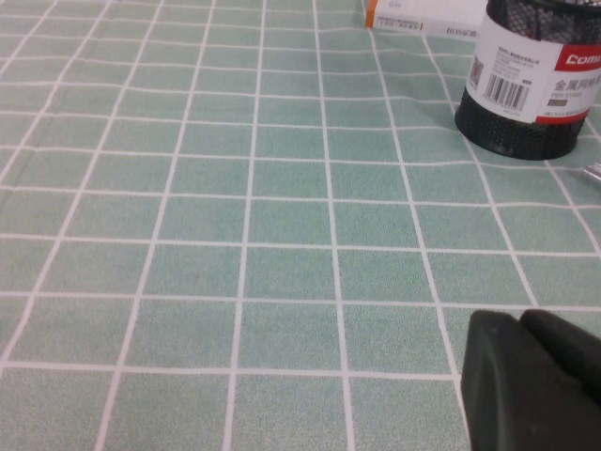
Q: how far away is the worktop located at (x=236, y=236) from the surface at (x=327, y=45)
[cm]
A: 26.5 centimetres
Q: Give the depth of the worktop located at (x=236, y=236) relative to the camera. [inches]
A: 12.6 inches
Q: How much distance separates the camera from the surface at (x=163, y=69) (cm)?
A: 47.6 centimetres
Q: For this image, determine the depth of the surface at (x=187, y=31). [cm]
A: 53.7 centimetres
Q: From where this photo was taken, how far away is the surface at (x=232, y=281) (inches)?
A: 11.5 inches
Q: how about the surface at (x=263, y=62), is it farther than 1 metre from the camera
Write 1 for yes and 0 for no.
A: 0
